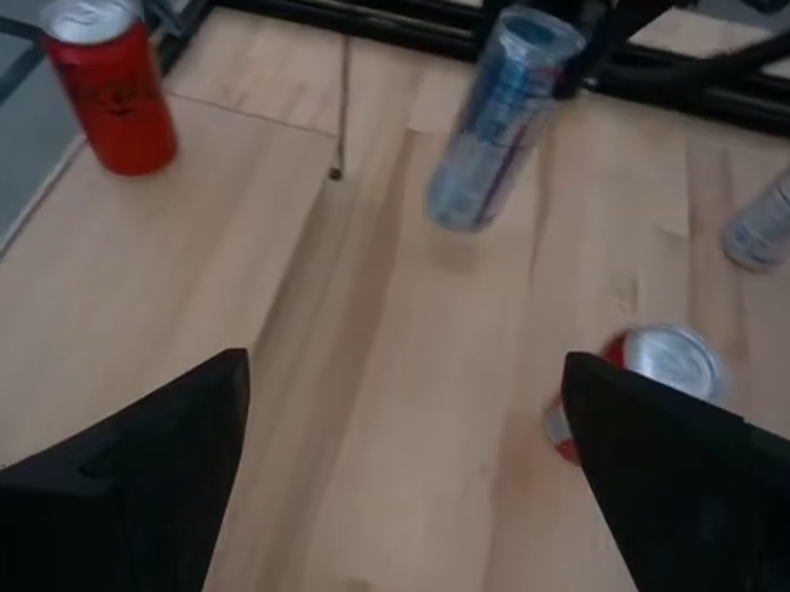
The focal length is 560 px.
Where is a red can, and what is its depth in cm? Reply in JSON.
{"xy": [98, 37], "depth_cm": 34.5}
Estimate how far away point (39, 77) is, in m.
1.711
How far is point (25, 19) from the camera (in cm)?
184.8
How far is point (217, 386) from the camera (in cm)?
8.4
